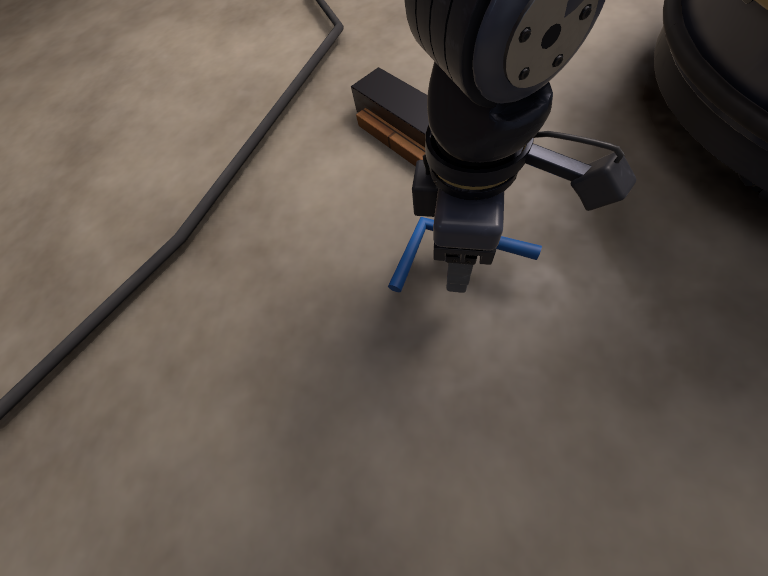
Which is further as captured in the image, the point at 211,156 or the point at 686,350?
the point at 211,156

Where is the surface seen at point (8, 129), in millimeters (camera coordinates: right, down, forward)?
(-797, -336, 670)

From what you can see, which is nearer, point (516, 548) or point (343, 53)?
point (516, 548)

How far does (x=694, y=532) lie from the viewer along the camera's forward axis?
0.859 ft

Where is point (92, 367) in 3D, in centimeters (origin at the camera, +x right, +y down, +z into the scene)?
(-37.4, 10.2, 40.5)

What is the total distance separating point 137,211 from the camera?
512 millimetres

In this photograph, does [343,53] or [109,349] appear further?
[343,53]

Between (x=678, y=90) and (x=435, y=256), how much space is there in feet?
1.34

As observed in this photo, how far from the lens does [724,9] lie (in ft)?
1.05

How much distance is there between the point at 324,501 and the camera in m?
0.31

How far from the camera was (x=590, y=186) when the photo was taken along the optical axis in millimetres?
193

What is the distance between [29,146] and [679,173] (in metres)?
1.12

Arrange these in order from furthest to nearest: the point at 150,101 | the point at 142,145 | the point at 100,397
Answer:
the point at 150,101, the point at 142,145, the point at 100,397

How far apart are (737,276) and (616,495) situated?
27.1 cm

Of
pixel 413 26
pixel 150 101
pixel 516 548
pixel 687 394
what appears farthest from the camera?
pixel 150 101

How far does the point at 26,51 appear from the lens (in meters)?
0.81

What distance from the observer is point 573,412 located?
310 millimetres

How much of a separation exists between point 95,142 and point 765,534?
41.26 inches

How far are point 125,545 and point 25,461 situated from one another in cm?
17.4

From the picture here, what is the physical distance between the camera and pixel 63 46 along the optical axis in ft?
2.61

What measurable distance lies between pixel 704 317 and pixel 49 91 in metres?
1.25

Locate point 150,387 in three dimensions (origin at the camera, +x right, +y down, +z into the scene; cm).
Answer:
(-28.3, 12.0, 38.2)

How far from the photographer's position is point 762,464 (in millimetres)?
274
